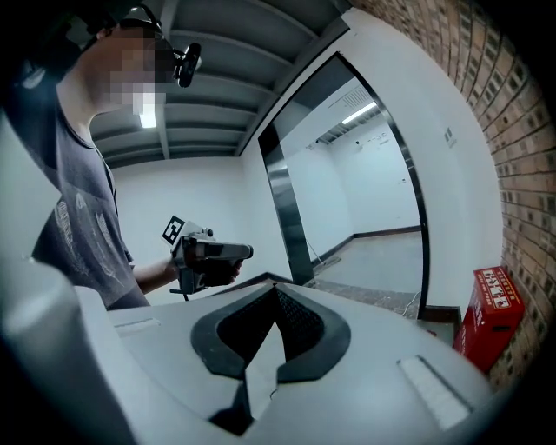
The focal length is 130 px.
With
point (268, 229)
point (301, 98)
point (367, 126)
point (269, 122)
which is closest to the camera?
point (301, 98)

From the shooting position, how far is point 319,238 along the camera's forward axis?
9.651 ft

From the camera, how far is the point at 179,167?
2090 mm

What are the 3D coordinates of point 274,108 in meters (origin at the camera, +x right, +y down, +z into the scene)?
(-0.040, -1.671, 1.641)

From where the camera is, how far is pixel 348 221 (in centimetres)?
388.6

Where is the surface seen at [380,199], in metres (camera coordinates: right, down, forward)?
(2.921, -0.554, 3.150)

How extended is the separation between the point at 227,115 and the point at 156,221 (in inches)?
82.20

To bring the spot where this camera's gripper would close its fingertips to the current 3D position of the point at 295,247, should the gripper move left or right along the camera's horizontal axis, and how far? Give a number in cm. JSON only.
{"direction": "right", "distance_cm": 31.5}

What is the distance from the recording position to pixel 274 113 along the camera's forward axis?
65.00 inches

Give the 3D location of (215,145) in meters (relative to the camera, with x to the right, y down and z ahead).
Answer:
(-1.214, -1.466, 2.294)

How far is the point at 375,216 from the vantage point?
331.4 centimetres

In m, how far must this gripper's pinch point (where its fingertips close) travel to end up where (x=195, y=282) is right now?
0.197

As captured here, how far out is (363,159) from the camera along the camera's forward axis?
3314 millimetres

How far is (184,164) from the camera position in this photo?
2.152 meters

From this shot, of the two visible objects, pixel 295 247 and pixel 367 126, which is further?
pixel 367 126

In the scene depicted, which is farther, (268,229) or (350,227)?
(350,227)

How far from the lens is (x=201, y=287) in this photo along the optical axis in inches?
8.92

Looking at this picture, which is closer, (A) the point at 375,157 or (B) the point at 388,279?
(B) the point at 388,279

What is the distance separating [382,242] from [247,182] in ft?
11.459

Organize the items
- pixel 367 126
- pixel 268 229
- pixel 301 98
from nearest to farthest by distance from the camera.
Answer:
pixel 301 98, pixel 268 229, pixel 367 126

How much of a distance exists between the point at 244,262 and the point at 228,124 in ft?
8.383

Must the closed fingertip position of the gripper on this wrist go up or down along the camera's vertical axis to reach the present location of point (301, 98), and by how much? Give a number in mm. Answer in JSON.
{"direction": "up", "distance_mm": 1637}

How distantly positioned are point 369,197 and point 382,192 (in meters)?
0.412

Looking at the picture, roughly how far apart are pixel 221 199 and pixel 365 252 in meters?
3.248

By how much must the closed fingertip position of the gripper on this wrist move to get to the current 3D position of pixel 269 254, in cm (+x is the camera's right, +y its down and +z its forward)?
(-12.6, 61.2, 232.8)

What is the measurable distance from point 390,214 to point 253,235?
3654 millimetres

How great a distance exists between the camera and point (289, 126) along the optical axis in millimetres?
1911
